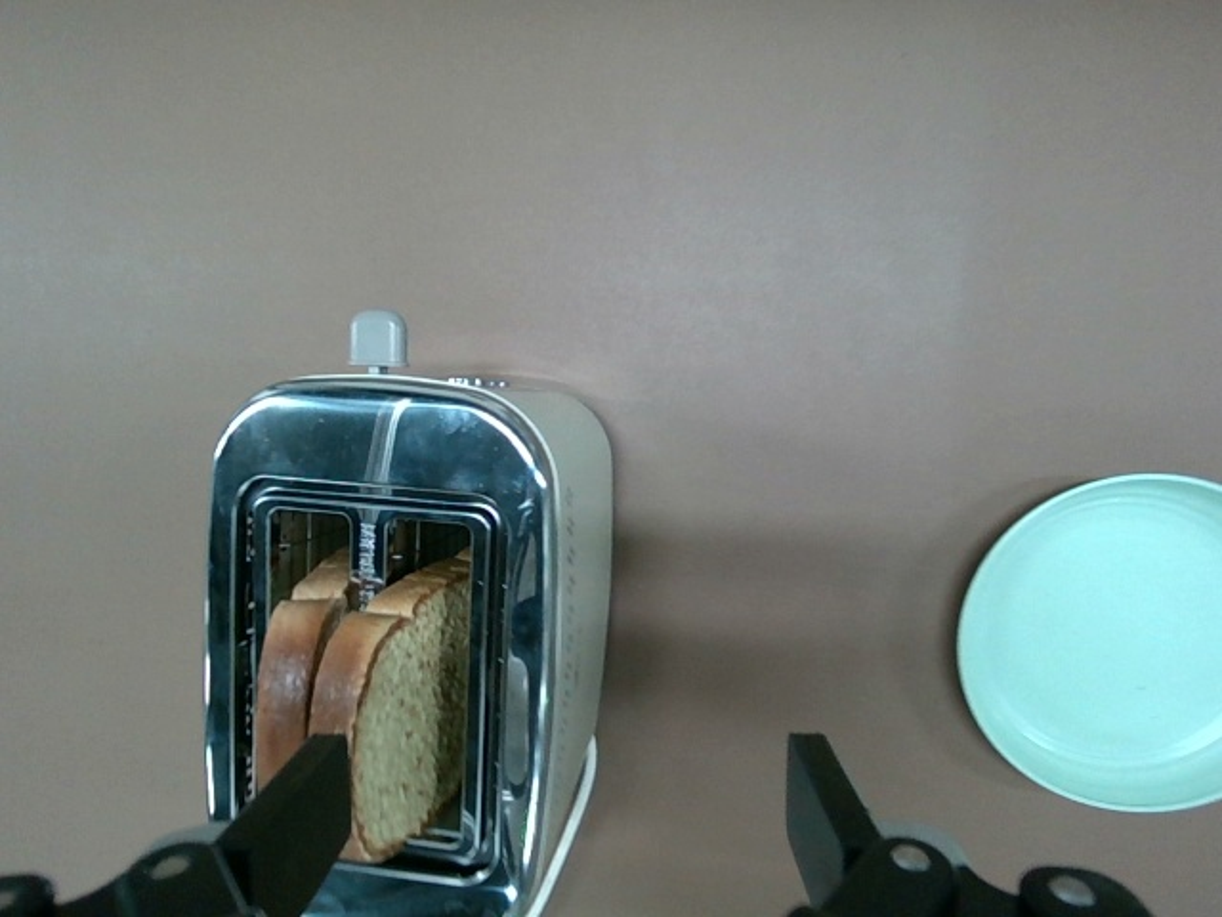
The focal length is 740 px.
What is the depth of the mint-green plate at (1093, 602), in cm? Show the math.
Real size: about 19.1 cm
Edge pixels: (1090, 484), (1090, 803)
Size in the image = 803 - 484 = 319 px
Depth = focal length * real size / size in the image = 740 * 19.1 / 319 = 44.3 cm
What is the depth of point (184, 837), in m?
0.114
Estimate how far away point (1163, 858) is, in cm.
45.2
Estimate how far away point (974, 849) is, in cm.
46.6
